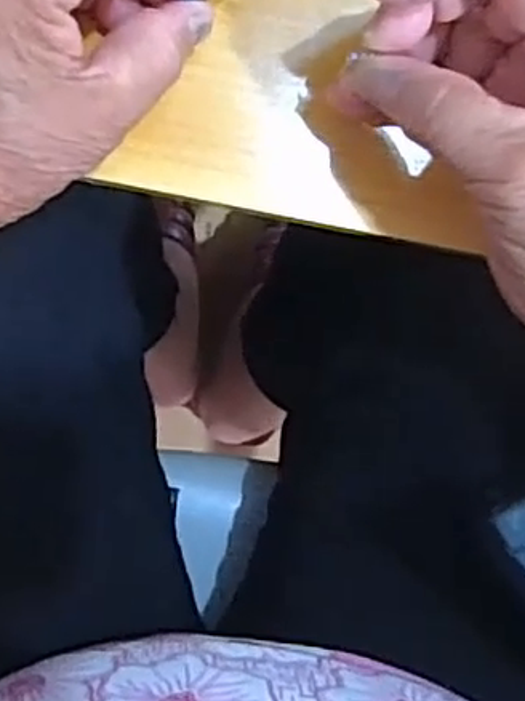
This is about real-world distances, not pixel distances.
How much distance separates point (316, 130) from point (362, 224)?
3.6cm

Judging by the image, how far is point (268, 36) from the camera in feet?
1.037

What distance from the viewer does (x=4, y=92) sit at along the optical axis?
0.815 ft

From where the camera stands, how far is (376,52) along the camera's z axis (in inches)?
11.07

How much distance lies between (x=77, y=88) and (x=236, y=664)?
0.182 m

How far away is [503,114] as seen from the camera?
263 mm

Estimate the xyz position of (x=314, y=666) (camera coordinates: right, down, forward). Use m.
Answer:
(0.016, 0.099, 0.318)

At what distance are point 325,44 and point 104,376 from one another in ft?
0.490

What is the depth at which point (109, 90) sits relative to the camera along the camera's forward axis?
266 millimetres

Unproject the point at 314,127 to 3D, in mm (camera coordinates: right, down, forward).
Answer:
(18, -76, 321)

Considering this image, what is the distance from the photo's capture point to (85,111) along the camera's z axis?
0.263 m

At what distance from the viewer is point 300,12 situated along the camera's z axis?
0.316 meters

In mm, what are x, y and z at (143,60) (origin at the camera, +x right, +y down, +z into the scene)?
(-35, -85, 274)

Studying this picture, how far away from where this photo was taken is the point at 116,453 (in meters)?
0.376

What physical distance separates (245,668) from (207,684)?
0.053ft

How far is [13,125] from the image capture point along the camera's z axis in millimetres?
253
